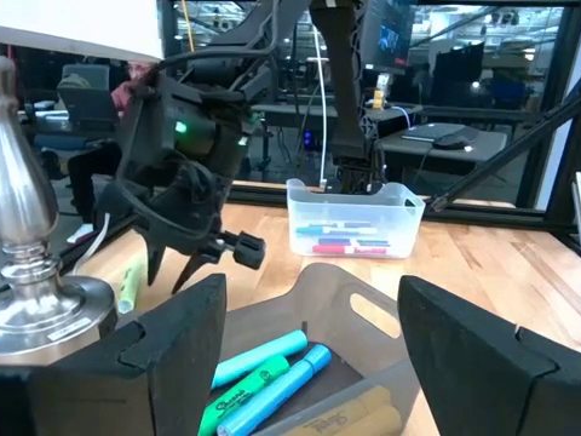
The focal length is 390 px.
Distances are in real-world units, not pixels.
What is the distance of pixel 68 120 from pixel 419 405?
7.330 ft

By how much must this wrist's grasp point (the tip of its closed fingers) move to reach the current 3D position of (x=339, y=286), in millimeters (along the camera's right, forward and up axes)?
(38, 246, -42)

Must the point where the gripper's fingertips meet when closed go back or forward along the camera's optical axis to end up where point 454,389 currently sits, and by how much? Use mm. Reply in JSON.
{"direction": "back", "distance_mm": 30}

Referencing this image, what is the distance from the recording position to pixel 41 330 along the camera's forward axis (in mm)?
315

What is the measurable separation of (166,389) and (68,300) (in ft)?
1.105

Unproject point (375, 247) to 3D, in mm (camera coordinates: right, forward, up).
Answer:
(117, 547, -41)

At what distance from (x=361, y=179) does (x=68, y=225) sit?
2334 millimetres

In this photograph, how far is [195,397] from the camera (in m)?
0.075

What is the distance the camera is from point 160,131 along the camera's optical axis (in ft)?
1.067

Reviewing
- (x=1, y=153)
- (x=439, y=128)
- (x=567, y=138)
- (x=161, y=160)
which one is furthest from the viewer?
(x=439, y=128)

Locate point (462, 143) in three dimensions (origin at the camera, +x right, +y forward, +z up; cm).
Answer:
(46.8, 107.9, 20.2)

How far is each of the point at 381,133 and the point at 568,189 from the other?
1.887 ft

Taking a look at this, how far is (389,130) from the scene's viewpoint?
1203 millimetres

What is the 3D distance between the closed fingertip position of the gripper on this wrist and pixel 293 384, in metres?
0.231

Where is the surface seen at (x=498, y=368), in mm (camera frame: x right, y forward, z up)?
(36, 68, -26)

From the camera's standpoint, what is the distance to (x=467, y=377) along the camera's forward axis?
7.6 centimetres

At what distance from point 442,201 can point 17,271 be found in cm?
64.1

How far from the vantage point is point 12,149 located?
280 mm

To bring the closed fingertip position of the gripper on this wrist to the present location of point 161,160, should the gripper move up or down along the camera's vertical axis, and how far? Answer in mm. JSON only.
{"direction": "up", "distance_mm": 70}

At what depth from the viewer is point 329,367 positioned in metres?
0.346

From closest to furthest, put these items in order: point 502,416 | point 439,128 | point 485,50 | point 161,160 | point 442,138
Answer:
point 502,416, point 161,160, point 442,138, point 439,128, point 485,50

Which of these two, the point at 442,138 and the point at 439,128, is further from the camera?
the point at 439,128

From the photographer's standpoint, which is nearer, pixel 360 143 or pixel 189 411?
pixel 189 411

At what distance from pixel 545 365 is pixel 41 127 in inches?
96.49

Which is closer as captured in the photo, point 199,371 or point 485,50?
point 199,371

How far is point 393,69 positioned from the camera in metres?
1.334

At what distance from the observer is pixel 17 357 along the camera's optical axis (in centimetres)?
29.6
